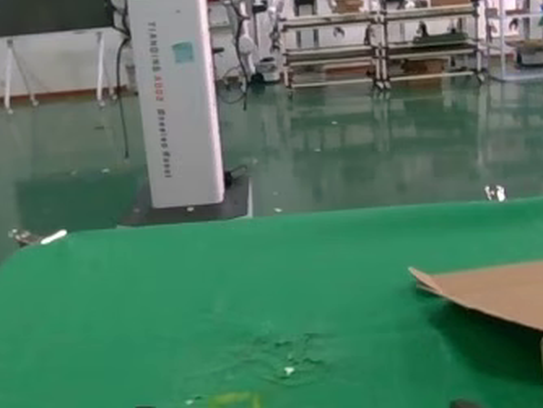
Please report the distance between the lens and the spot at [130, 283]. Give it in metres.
0.753 metres.
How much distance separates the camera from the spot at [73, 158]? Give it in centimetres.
457.7 centimetres.
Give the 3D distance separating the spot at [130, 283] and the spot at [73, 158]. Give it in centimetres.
405.1 centimetres.
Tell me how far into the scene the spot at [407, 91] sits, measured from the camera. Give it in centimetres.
552.4 centimetres.
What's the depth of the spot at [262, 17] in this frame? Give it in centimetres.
603.3 centimetres.
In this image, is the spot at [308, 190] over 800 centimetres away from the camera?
Nope.
